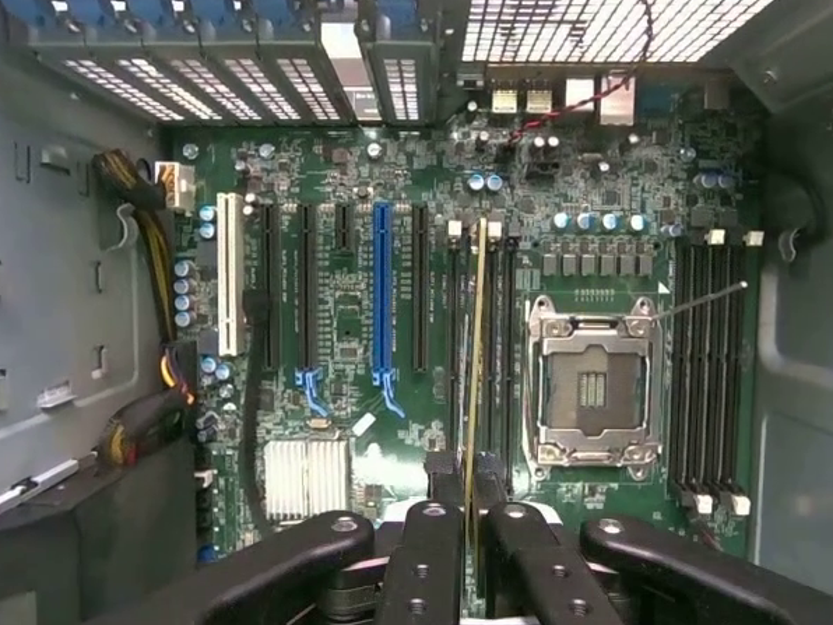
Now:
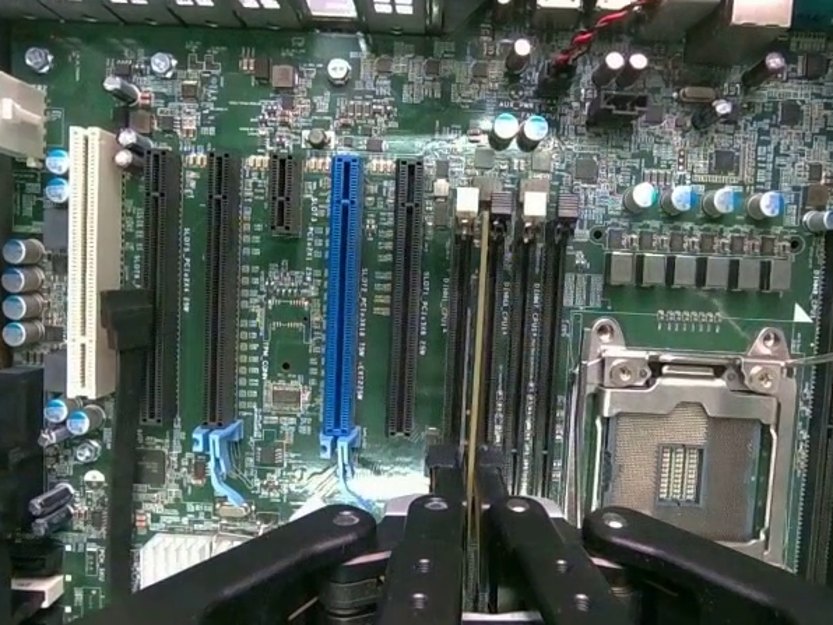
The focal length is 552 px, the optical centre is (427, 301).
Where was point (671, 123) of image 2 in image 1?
[578, 175]
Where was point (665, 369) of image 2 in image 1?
[581, 325]
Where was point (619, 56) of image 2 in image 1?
[542, 139]
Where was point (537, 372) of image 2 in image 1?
[502, 330]
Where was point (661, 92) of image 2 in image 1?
[571, 157]
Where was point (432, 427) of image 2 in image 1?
[439, 367]
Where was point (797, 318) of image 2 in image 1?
[660, 290]
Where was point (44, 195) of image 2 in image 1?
[195, 233]
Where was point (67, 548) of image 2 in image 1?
[214, 453]
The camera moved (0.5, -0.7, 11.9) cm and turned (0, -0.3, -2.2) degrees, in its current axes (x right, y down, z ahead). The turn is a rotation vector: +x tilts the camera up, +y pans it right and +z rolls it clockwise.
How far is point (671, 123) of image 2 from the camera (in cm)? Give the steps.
In image 1: (578, 175)
Lens distortion: small
With the camera's turn undone = (578, 175) rotated by (0, 0.3, 2.2) degrees = (586, 181)
Disparity in x = 586 - 671 = -85 px
Pixels from centre = 586 - 427 = 159 px
Depth = (focal length × move right - pixels from centre × move ahead) / disparity = (552 × 0.5 - 159 × 11.9) / (-85) = (276 - 1892.1) / (-85) = -1616.1 / (-85) = 19.0 cm
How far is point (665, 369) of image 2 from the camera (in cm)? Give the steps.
In image 1: (581, 325)
Lens distortion: small
With the camera's turn undone = (581, 325) rotated by (0, 0.3, 2.2) degrees = (583, 331)
Disparity in x = 583 - 665 = -82 px
Pixels from centre = 583 - 427 = 156 px
Depth = (focal length × move right - pixels from centre × move ahead) / disparity = (552 × 0.5 - 156 × 11.9) / (-82) = (276 - 1856.4) / (-82) = -1580.4 / (-82) = 19.3 cm
